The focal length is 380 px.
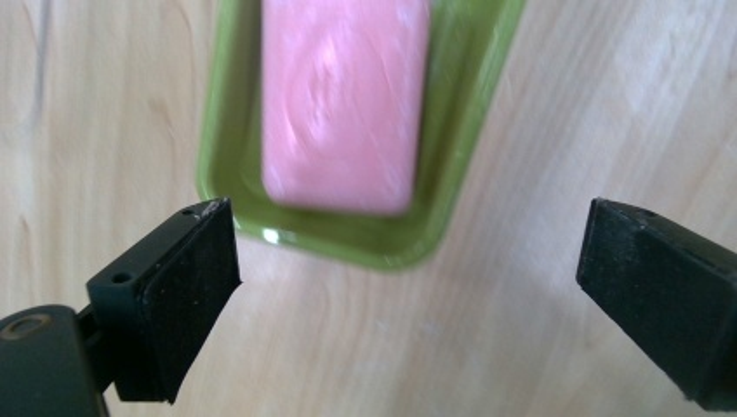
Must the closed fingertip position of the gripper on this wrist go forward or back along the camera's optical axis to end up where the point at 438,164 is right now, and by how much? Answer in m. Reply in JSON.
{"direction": "forward", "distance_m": 0.042}

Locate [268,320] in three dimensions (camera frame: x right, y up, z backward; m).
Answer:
(-0.050, -0.056, -0.189)

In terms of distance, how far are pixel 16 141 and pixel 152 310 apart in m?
0.175

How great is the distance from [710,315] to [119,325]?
0.098m

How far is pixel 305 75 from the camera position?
0.118 meters

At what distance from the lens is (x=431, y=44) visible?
145 mm

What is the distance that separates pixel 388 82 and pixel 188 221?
7.1 centimetres

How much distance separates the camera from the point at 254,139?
0.150 metres

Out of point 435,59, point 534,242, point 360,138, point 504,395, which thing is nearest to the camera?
point 360,138

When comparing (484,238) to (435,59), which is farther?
(484,238)

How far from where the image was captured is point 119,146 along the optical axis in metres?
0.171

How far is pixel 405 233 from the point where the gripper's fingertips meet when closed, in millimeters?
32

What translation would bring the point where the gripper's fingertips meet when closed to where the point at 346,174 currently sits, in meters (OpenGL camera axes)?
(-0.017, 0.013, -0.013)

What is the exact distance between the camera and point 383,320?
0.607ft

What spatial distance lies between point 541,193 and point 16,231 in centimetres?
25.1

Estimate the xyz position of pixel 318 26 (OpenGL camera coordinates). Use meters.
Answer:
(-0.015, 0.055, -0.114)

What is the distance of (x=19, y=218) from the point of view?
183 millimetres

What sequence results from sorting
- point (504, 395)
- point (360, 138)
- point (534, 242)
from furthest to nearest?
point (504, 395) > point (534, 242) > point (360, 138)

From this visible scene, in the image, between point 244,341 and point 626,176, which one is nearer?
point 626,176

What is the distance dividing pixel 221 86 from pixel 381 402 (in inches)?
6.70

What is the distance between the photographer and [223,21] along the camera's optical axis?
0.121 meters

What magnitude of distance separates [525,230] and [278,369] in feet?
0.466

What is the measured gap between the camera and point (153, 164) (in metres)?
0.171

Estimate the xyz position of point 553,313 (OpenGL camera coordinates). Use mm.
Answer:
(88, -50, -178)

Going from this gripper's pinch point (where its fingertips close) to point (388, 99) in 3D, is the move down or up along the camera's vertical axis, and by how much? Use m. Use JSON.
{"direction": "up", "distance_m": 0.036}

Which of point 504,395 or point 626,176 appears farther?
point 504,395

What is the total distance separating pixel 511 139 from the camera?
0.158m
